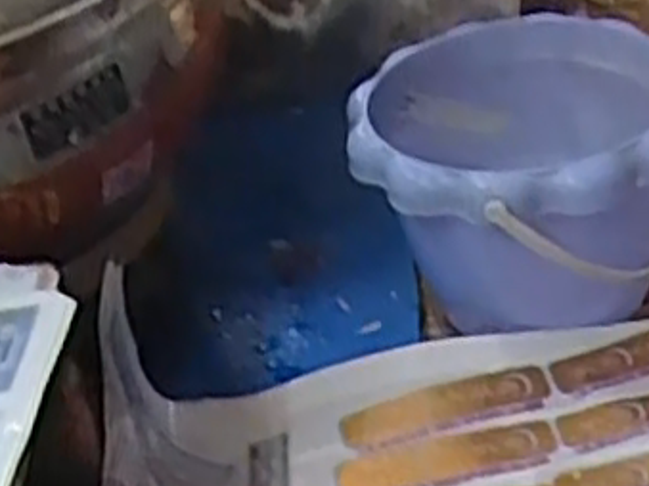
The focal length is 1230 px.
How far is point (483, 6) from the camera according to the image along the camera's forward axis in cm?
78.9

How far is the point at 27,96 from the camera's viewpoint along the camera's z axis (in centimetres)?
46.0

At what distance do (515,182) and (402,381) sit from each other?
0.365 feet

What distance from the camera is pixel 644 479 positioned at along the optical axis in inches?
18.96

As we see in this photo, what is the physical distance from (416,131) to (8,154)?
0.658 ft

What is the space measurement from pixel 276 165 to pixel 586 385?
0.280 metres

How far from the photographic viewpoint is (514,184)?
0.476 metres

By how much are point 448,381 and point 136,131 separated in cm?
16.6

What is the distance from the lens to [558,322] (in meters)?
0.550

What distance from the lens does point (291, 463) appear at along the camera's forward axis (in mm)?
518

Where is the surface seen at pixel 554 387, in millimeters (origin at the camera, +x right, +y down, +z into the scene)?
(100, 63, 525)

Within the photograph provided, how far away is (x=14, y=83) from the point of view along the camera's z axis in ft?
1.496

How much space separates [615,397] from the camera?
20.43 inches

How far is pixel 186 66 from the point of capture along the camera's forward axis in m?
0.494

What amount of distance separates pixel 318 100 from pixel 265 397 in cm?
29.9

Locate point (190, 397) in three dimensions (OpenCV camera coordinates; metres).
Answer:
(-0.057, 0.068, 0.554)

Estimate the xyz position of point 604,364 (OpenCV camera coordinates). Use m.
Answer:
(0.124, 0.054, 0.532)

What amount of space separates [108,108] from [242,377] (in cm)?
17.0
